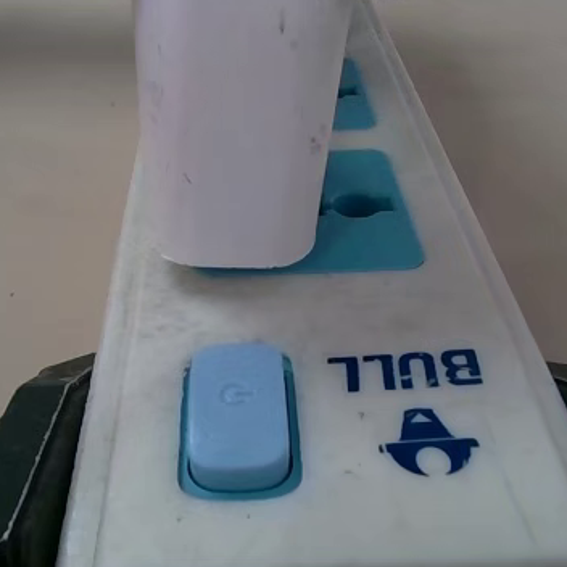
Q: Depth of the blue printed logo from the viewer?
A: 7.6cm
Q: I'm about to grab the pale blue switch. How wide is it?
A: 1.2cm
